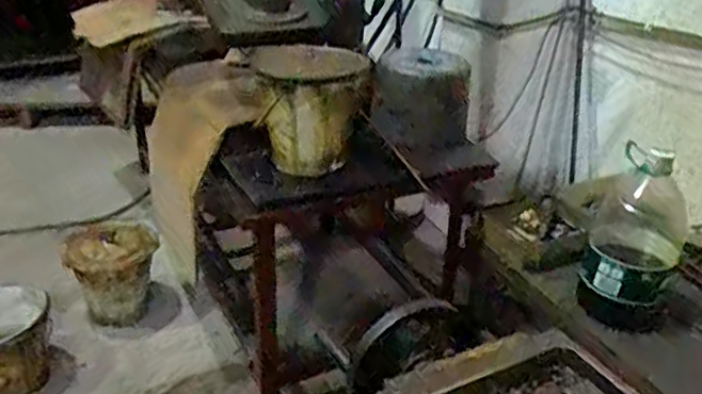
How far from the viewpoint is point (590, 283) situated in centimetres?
144.2

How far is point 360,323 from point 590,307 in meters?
0.816

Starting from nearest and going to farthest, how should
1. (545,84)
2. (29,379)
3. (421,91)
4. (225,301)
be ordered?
(421,91) < (29,379) < (225,301) < (545,84)

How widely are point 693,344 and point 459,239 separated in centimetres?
64.0

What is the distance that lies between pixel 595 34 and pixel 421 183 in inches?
31.04

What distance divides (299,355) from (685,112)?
1279 millimetres

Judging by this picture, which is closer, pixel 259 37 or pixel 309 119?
pixel 309 119

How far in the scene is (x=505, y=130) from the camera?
2285 mm

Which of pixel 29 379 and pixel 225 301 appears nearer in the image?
pixel 29 379

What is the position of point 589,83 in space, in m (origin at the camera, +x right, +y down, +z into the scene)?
(0.728, -0.347, 2.101)

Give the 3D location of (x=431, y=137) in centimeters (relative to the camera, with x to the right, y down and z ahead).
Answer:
(19.8, -14.5, 169.0)

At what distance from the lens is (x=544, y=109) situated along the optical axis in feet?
7.394

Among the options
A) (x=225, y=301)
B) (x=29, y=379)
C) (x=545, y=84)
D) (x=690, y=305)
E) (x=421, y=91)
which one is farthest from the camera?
(x=545, y=84)

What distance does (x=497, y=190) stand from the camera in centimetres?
236.3

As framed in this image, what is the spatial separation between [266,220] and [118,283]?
0.646 metres

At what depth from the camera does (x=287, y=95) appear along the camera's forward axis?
1421 millimetres

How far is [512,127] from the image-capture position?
227.7 centimetres

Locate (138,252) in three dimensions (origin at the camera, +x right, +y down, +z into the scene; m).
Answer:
(-0.649, 0.171, 2.097)

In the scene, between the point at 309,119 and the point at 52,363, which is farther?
the point at 52,363

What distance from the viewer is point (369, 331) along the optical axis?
79.75 inches

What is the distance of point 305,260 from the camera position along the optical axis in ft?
6.258

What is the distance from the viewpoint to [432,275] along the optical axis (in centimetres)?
213.3

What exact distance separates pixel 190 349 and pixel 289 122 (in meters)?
0.867
